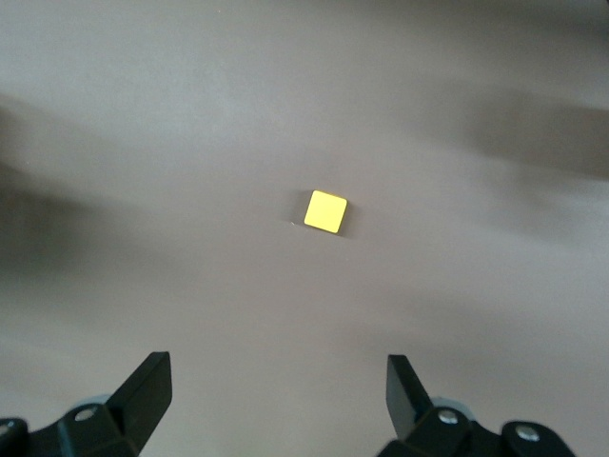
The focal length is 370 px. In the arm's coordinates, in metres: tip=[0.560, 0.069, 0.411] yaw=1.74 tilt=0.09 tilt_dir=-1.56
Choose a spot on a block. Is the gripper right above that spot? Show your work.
Block: at (326, 207)
Where the gripper would land: (322, 241)
Gap right in the picture ~ 0.008 m
Gap up in the picture ~ 0.055 m
Picture right, in the arm's axes = (cos(yaw), sin(yaw)) = (cos(1.74), sin(1.74)) = (-0.168, 0.986)
Picture up, in the arm's axes = (-sin(yaw), cos(yaw)) = (-0.986, -0.168)
Move = gap right * picture right + gap up * picture up = 0.008 * (-0.168, 0.986) + 0.055 * (-0.986, -0.168) = (-0.056, -0.001) m
New position = tip + move = (0.560, 0.069) + (-0.056, -0.001) = (0.504, 0.068) m
Length of the move = sqrt((-0.056)**2 + (-0.001)**2) = 0.056 m
Lined up (within 0.02 m)? 0.056 >= 0.02, so no
